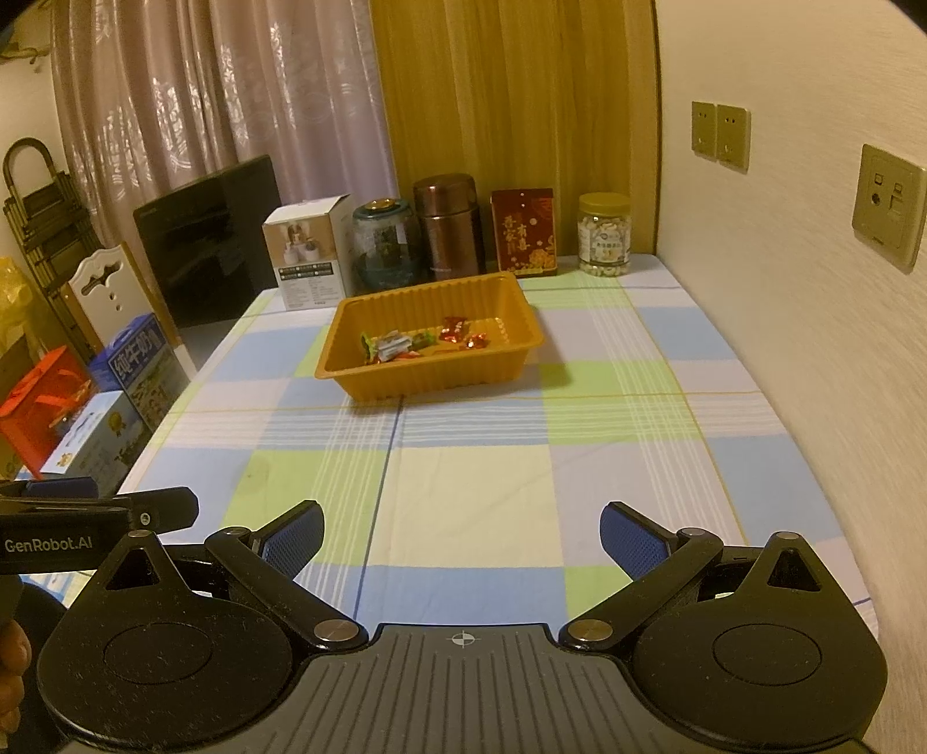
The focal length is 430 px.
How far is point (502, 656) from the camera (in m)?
0.052
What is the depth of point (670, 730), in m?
0.036
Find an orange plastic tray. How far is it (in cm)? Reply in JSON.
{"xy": [493, 304], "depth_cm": 66.4}
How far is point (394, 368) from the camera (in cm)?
49.5
